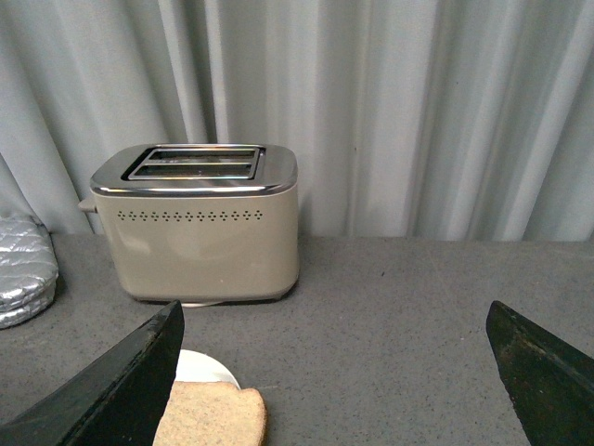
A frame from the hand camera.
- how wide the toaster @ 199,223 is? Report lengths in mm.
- ~239 millimeters
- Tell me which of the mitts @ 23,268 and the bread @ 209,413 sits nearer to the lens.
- The bread
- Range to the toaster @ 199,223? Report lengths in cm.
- ~43.5 centimeters
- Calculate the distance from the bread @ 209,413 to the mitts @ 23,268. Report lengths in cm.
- ~35.8 centimeters
